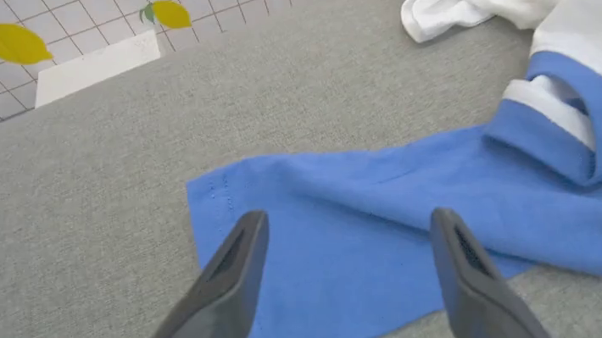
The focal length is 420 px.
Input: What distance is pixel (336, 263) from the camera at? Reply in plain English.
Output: Looking through the camera, pixel (336, 263) is about 0.169 m away.
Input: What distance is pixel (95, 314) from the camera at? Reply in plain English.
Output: Looking through the camera, pixel (95, 314) is about 0.184 m away.
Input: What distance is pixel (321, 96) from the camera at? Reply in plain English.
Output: Looking through the camera, pixel (321, 96) is about 0.243 m away.
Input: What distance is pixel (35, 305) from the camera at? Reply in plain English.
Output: Looking through the camera, pixel (35, 305) is about 0.194 m away.
